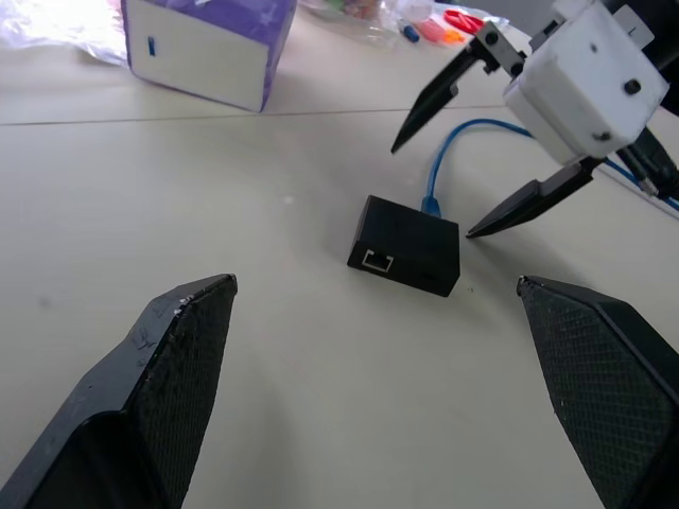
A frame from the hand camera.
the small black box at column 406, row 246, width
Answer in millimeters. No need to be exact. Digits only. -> 51
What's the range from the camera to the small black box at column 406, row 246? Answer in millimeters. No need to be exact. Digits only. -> 197
